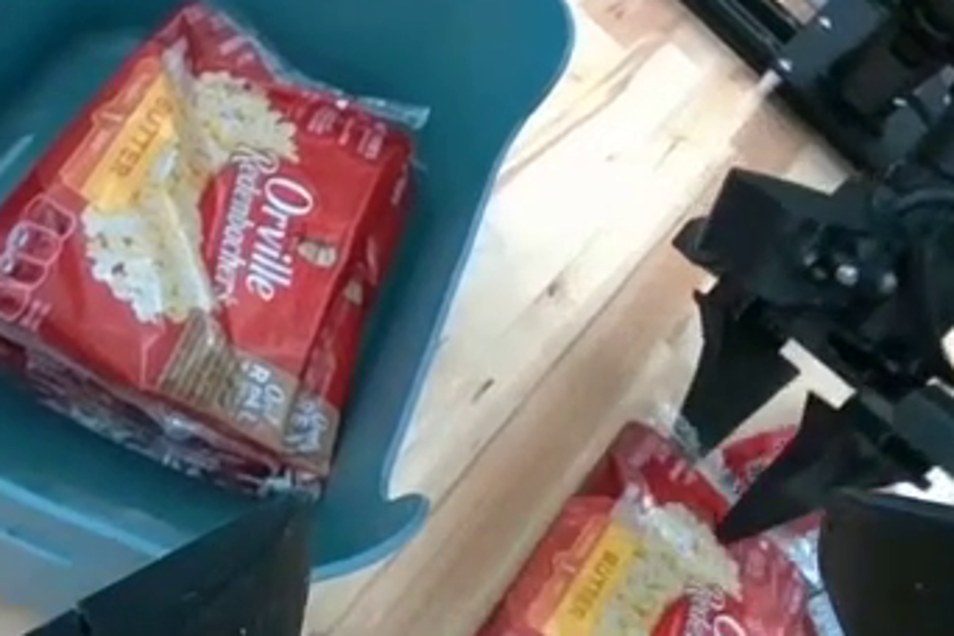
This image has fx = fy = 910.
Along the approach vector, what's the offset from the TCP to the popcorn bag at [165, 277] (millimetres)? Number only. 178
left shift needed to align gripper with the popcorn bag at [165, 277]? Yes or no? Yes
